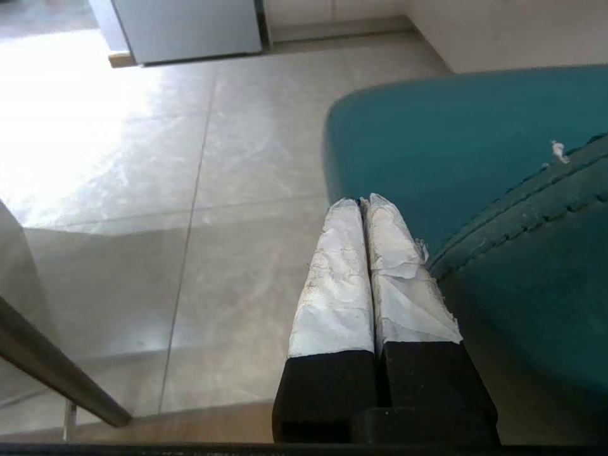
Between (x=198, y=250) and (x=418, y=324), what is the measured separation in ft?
3.47

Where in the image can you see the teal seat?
(456, 133)

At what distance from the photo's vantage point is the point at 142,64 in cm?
195.1

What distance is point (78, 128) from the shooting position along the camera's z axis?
1.61 meters

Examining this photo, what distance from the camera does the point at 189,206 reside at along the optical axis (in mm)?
1226

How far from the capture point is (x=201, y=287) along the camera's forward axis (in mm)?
1011

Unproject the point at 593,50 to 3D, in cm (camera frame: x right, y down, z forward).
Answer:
(56.4, -34.6, 76.6)

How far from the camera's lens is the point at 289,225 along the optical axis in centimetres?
112.8

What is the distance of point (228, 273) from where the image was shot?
3.382 ft

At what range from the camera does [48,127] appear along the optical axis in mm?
1643

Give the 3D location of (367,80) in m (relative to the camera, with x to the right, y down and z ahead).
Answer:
(0.261, -0.602, 1.672)

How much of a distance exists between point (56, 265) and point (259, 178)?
1.974ft

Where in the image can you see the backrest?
(583, 240)

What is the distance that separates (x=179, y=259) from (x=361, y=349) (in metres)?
1.05

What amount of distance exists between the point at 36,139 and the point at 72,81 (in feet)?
1.56

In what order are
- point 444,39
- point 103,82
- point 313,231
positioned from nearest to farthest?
point 313,231
point 444,39
point 103,82

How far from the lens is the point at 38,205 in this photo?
130.2cm

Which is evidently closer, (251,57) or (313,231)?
(313,231)

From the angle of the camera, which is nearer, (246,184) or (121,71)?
(246,184)
